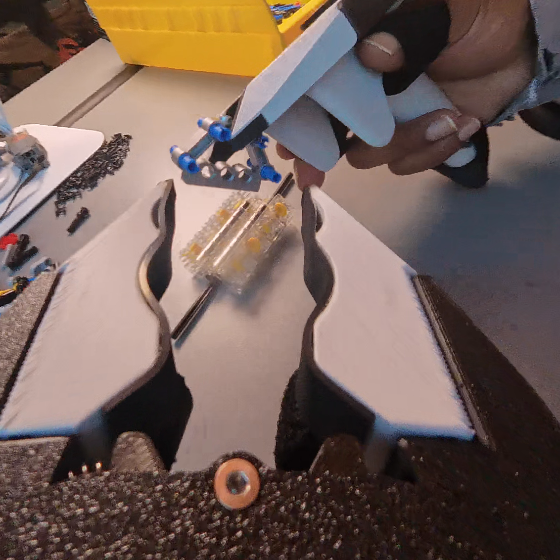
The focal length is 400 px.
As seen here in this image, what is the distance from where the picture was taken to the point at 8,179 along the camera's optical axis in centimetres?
35.5

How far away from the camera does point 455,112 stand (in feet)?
0.69

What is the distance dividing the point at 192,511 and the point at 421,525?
0.03 meters

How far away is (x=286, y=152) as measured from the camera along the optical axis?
0.21m

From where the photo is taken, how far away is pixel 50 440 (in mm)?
61

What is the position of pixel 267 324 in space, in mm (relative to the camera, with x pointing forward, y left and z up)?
(229, 9, -22)

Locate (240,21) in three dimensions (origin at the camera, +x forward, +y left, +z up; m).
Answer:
(0.352, 0.040, 0.253)

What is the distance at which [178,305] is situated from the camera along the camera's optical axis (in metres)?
0.25

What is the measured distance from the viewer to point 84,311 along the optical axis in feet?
0.27

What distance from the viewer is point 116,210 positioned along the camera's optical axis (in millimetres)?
313

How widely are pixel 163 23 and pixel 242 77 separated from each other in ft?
0.36

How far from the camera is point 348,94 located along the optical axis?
0.529ft

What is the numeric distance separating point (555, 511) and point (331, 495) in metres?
0.03

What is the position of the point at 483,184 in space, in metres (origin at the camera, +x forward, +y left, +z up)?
(0.249, -0.122, 0.061)

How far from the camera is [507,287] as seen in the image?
8.67 inches
